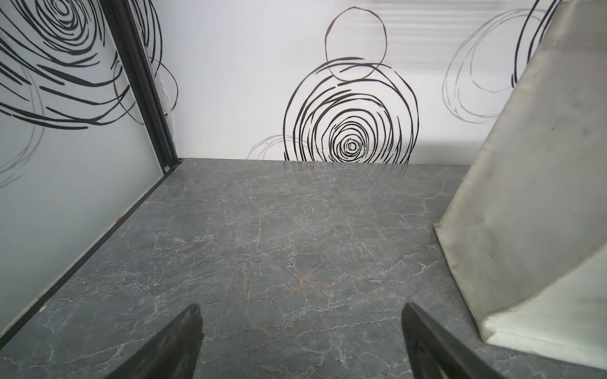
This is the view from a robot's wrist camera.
- the bag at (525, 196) from gripper fingertips: 0.213 meters
